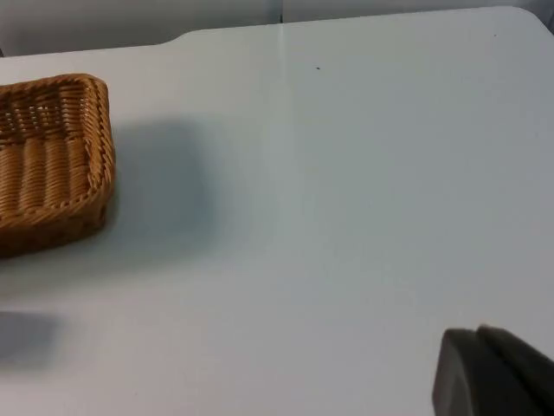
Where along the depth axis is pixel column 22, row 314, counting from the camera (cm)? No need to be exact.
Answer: around 44 centimetres
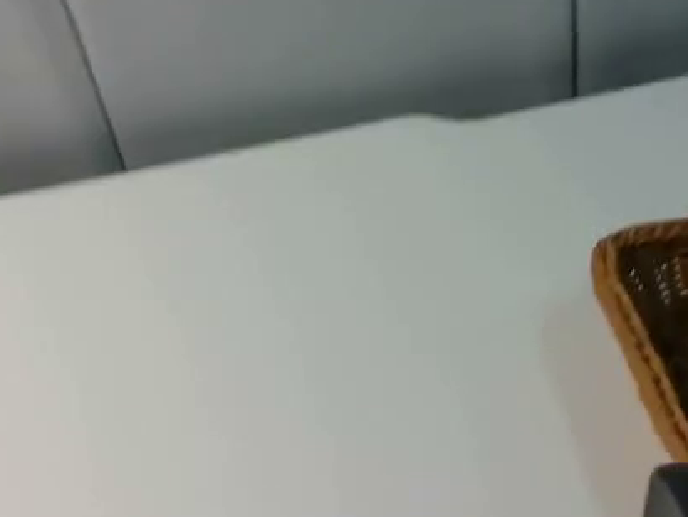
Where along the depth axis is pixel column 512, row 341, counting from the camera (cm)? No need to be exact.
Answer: around 62 centimetres
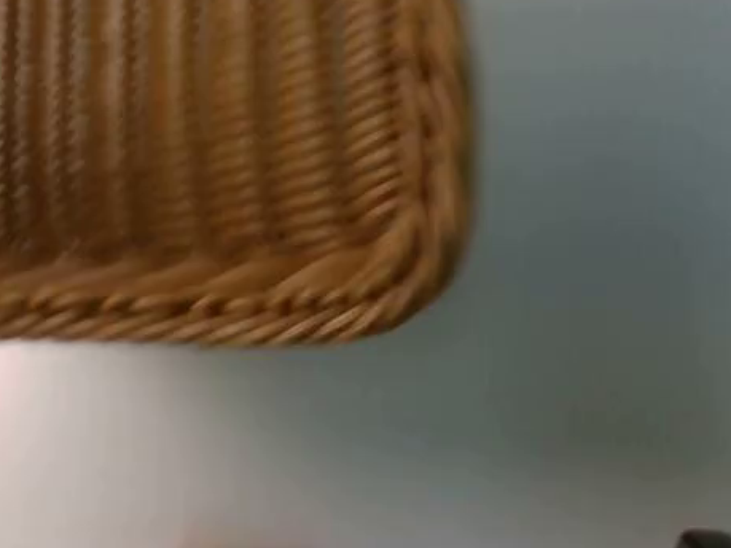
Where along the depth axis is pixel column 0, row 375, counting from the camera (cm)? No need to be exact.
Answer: around 43 centimetres
